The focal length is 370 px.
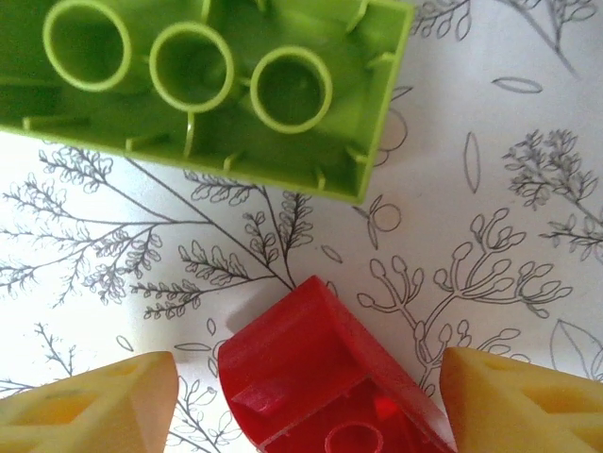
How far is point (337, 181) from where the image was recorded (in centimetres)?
7.1

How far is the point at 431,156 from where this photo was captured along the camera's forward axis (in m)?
0.084

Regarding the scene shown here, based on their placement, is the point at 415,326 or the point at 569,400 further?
the point at 415,326

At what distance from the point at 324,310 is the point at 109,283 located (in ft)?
0.179

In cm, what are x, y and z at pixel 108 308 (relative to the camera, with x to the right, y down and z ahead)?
(-5.0, 2.1, 9.4)

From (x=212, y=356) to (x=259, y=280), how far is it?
0.026m

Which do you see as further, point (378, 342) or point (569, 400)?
point (378, 342)

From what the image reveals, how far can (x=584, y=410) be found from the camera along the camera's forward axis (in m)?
0.065

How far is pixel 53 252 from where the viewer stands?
0.293 feet

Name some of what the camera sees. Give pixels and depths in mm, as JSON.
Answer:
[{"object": "worktop", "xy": [492, 189], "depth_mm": 86}, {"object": "lime green brick", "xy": [208, 85], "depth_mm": 76}, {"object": "red brick", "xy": [302, 350], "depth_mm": 78}]

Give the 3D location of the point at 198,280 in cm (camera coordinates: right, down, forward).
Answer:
(-2.6, 1.4, 9.2)

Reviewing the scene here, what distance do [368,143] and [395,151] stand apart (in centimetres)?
2.3

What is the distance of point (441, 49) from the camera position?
0.077 meters

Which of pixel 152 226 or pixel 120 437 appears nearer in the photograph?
pixel 120 437

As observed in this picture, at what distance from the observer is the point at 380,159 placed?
8.4 cm

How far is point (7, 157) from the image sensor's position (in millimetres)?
82

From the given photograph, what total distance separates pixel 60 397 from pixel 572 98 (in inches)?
4.85

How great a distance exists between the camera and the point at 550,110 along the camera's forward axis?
8.1cm
